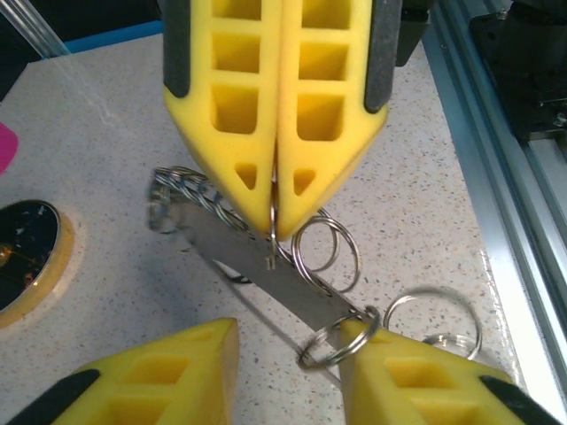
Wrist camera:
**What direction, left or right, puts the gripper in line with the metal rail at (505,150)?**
Right

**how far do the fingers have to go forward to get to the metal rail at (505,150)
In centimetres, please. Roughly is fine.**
25 cm

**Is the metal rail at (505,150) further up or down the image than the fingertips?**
Up

